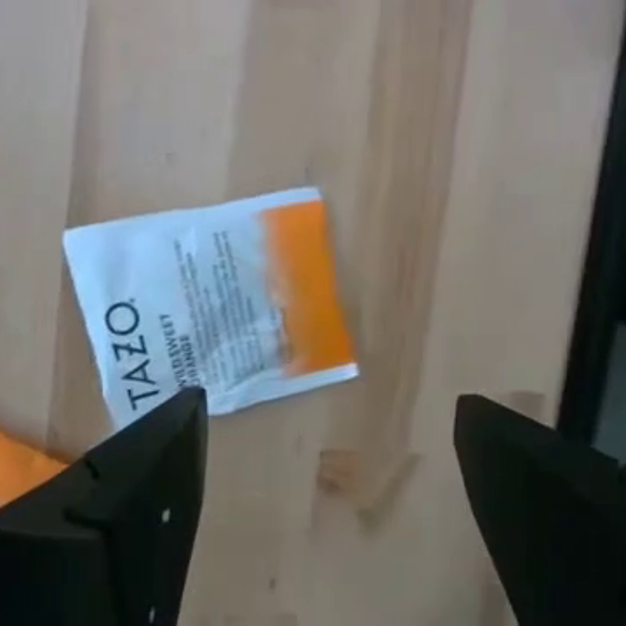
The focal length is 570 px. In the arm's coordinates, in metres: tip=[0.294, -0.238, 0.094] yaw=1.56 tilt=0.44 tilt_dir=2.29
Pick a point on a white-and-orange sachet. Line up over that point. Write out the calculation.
White-and-orange sachet: pixel (211, 301)
Where the gripper would land: (235, 359)
Error right in the picture ≈ -0.008 m
Error up in the picture ≈ 0.020 m
Picture right, in the arm's axes = (cos(yaw), sin(yaw)) = (cos(1.56), sin(1.56)) = (0.011, 1.000)
Picture up, in the arm's axes = (-sin(yaw), cos(yaw)) = (-1.000, 0.011)
Move = error right · picture right + error up · picture up = -0.008 · (0.011, 1.000) + 0.020 · (-1.000, 0.011) = (-0.020, -0.008) m
Goal = tip + move = (0.294, -0.238) + (-0.020, -0.008) = (0.274, -0.246) m
Distance to move = √((-0.020)² + (-0.008)²) = 0.022 m
Lined up before moving (within 0.02 m)? 0.022 ≥ 0.02, so no
